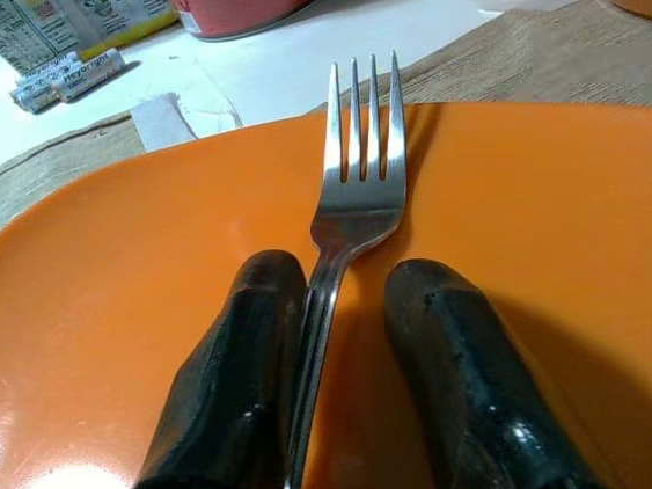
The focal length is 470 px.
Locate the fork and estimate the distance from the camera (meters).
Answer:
[359, 169], 0.138 meters

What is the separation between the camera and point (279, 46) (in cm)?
24.7

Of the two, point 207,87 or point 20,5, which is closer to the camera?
point 207,87

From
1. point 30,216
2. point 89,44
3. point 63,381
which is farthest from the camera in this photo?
point 89,44

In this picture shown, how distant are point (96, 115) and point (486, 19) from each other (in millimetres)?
210

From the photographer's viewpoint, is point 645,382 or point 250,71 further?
point 250,71

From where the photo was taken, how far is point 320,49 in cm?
23.1

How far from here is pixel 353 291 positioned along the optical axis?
11.1 centimetres

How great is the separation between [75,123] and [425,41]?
19.8 centimetres

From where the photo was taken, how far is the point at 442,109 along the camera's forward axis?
142 mm

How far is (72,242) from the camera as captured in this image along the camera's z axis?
151mm

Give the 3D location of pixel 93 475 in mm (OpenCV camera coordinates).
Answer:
(-50, 50, 98)

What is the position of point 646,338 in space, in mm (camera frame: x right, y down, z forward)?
(59, 17, 88)

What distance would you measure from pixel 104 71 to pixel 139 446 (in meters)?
0.263

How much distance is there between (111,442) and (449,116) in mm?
123

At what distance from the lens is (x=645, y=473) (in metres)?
0.078

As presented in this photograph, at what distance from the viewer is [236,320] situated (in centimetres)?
7.2

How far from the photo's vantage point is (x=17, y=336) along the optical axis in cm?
13.3
